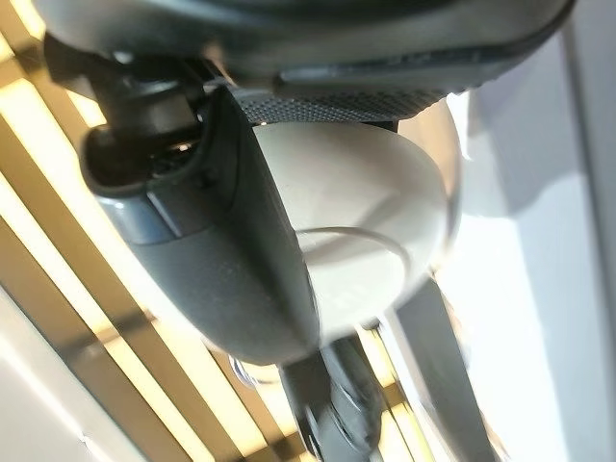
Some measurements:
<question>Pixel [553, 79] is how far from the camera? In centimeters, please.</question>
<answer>10.3 centimeters</answer>
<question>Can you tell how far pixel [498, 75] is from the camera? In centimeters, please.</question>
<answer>5.6 centimeters</answer>
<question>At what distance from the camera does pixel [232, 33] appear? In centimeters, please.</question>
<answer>4.3 centimeters</answer>
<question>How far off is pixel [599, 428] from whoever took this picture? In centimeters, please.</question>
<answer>15.0 centimeters</answer>
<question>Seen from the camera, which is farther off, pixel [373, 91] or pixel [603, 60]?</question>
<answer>pixel [603, 60]</answer>
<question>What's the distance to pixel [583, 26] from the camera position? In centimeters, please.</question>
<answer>9.8 centimeters</answer>
